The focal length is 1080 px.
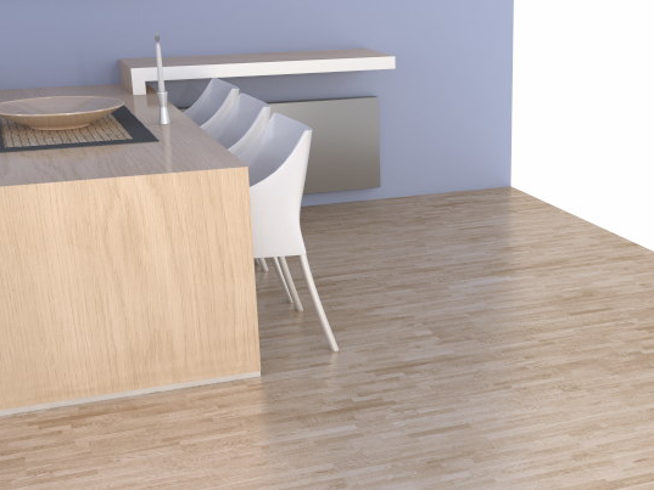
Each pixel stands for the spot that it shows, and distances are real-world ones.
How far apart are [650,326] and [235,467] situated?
1.78 metres

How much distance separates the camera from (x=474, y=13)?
6.06 meters

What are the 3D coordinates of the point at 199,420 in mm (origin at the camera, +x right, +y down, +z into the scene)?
(-391, 540, 3356)

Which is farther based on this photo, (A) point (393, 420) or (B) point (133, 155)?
(B) point (133, 155)

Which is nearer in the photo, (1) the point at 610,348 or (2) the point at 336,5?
(1) the point at 610,348

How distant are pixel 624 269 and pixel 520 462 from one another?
6.44 ft

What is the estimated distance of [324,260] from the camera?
4995mm

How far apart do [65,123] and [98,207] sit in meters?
0.90

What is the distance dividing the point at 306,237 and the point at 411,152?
107cm

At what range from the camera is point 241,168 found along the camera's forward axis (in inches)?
137

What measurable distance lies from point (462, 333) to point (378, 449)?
996 millimetres

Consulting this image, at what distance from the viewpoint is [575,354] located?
3.74 m

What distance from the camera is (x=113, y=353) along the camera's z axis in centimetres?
351

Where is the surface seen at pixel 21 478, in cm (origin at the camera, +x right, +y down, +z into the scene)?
(-83, 64, 304)

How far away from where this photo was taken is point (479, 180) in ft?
20.7

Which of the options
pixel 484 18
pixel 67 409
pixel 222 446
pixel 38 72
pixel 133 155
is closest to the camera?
pixel 222 446

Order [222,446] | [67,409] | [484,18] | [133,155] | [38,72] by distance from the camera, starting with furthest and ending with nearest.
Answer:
[484,18], [38,72], [133,155], [67,409], [222,446]

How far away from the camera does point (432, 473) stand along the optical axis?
2.94 m

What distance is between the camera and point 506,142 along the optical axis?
631cm

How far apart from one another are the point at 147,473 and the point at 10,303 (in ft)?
2.42

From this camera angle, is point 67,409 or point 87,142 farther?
point 87,142

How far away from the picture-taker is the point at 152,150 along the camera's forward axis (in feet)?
12.5

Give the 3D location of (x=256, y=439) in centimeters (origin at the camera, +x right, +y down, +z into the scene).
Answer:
(-21, 58, 320)
